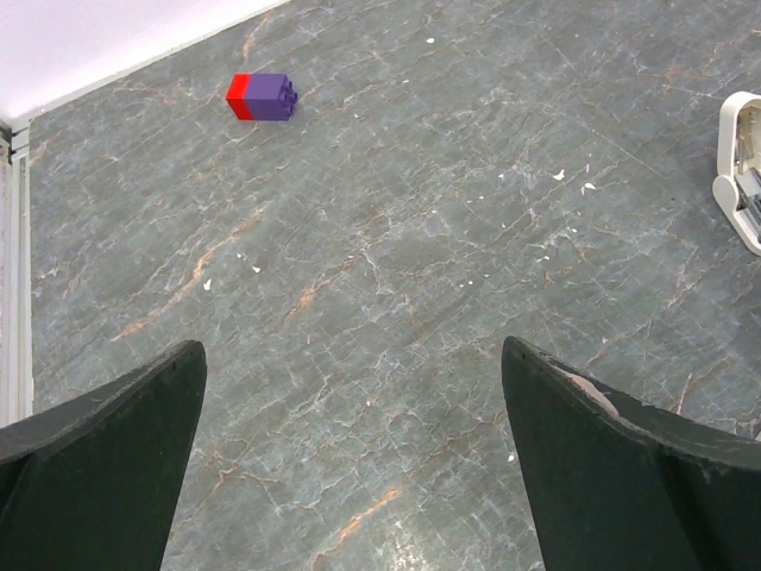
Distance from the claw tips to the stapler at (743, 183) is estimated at 35.7 centimetres.
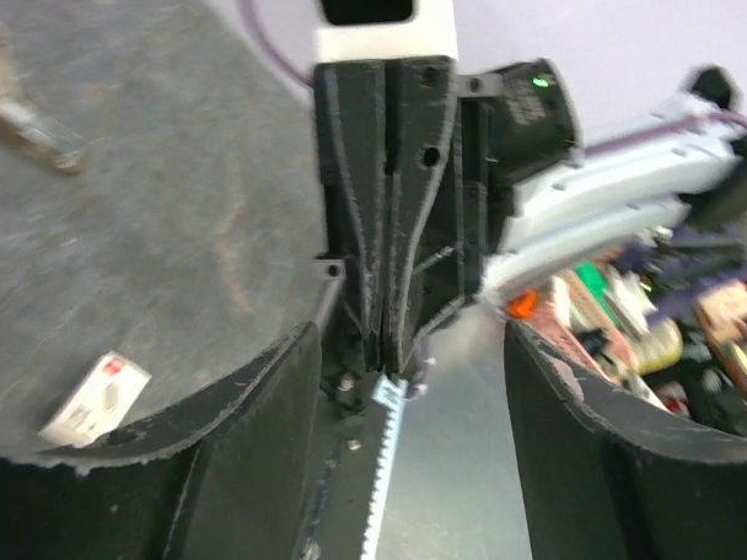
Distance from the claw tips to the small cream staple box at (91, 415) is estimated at 25.1 centimetres.
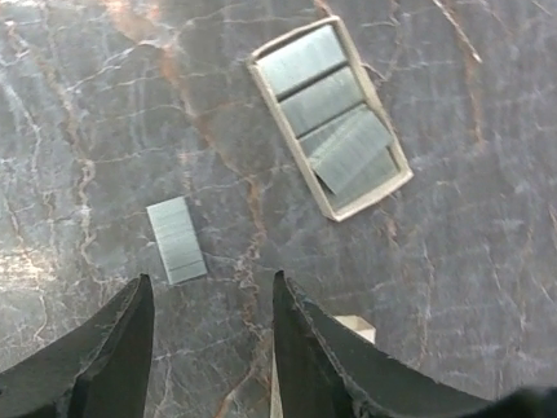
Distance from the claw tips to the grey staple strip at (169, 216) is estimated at 3.8 centimetres.
